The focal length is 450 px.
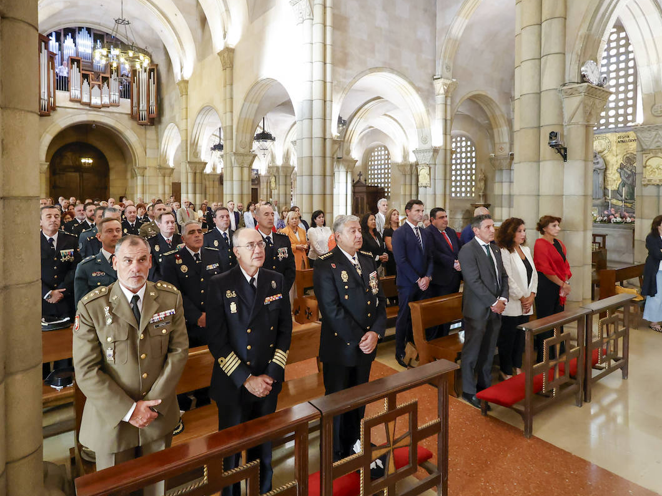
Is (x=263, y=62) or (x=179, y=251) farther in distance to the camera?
(x=263, y=62)

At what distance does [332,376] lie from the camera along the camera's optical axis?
9.47 ft

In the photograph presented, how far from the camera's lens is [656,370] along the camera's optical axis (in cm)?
471

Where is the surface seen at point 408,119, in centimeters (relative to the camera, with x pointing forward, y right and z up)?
(1566, 261, 443)

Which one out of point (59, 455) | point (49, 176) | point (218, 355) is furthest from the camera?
point (49, 176)

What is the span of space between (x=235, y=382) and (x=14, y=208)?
1318mm

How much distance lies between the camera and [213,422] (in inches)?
112

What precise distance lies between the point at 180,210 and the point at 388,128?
1108cm

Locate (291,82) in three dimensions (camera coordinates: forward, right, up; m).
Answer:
(10.60, -0.96, 3.93)

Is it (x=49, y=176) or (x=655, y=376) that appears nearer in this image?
(x=655, y=376)

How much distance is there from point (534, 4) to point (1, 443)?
7.19m

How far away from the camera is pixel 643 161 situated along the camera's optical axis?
952 centimetres

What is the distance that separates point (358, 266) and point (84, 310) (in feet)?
5.52

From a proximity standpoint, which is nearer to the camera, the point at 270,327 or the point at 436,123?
the point at 270,327

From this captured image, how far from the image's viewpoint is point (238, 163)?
514 inches

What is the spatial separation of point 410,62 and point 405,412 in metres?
11.2

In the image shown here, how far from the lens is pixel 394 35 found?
37.2 feet

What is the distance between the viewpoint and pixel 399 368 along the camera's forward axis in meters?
4.68

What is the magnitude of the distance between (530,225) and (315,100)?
549 centimetres

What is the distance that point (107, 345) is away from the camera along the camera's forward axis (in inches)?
74.1

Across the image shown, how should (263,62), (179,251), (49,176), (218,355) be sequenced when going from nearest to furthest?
(218,355) < (179,251) < (263,62) < (49,176)

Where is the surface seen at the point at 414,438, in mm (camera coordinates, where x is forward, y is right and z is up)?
(2345, 425, -980)

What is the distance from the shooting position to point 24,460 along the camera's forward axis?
1950 mm
